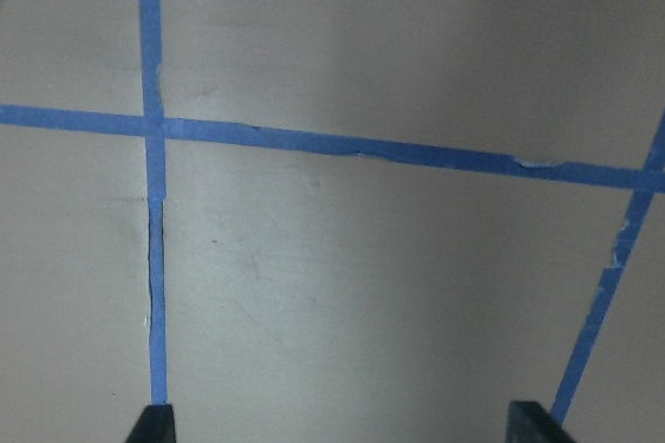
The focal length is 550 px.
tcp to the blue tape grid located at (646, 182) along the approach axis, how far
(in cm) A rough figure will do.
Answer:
Still 12 centimeters.
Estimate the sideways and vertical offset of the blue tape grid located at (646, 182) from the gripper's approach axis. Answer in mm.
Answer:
The gripper should go 151 millimeters to the right and 63 millimeters up.
